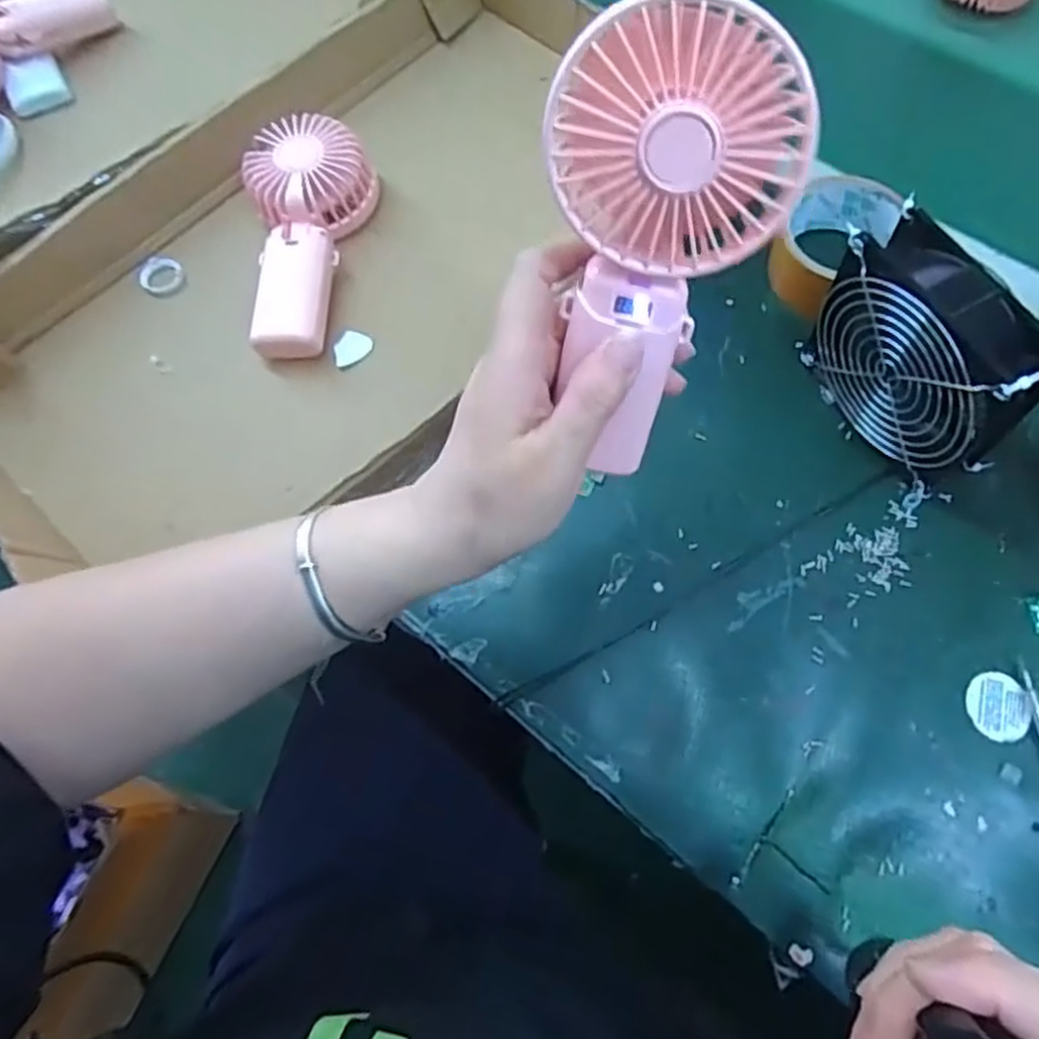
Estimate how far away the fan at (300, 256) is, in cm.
50.9
